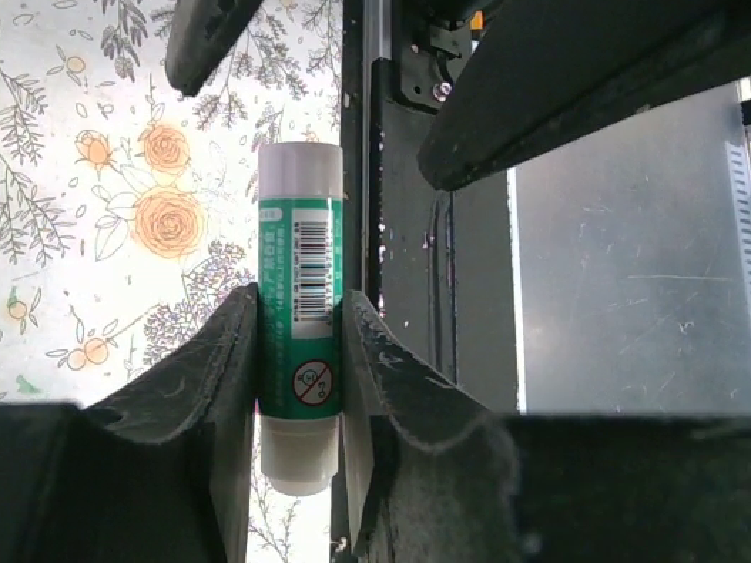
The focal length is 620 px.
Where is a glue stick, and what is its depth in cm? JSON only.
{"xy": [299, 167], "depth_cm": 13.3}
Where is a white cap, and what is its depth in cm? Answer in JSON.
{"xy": [299, 442], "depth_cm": 13.1}
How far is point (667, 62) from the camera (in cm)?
8.8
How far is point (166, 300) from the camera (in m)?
0.33
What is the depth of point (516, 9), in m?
0.12
